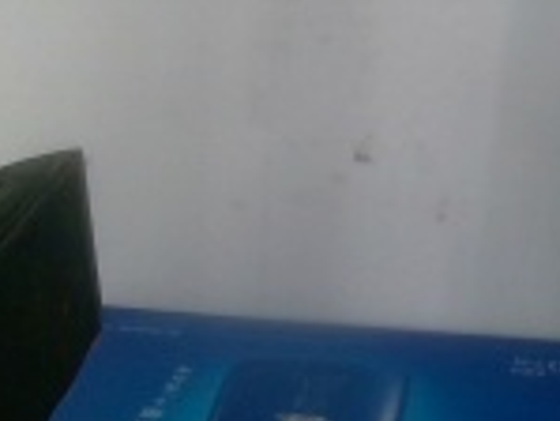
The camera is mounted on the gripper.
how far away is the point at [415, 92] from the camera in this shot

About 33.6 centimeters

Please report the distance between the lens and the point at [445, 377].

About 31.3 centimeters

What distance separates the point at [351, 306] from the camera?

About 36.4 centimeters

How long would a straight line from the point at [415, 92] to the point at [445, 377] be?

About 11.6 centimeters

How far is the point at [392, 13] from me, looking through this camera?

About 33.0 centimeters

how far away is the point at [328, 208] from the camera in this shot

About 35.5 centimeters

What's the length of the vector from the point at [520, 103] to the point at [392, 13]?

About 6.5 centimeters

